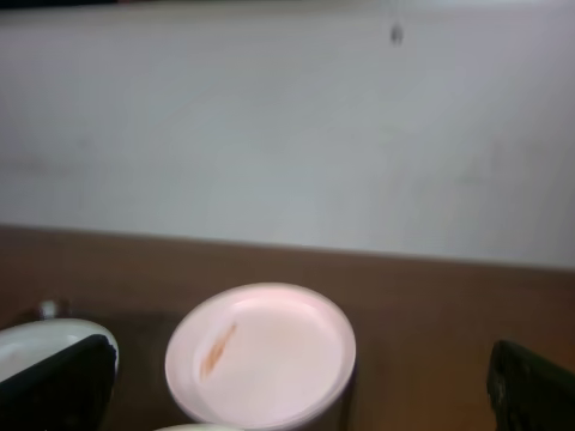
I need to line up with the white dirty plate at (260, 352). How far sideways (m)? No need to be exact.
0.04 left
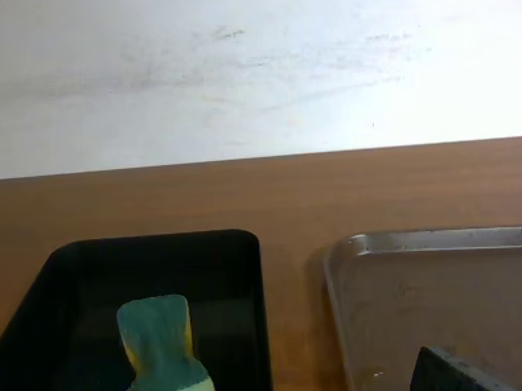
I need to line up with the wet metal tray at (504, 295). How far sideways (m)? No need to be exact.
0.23 right
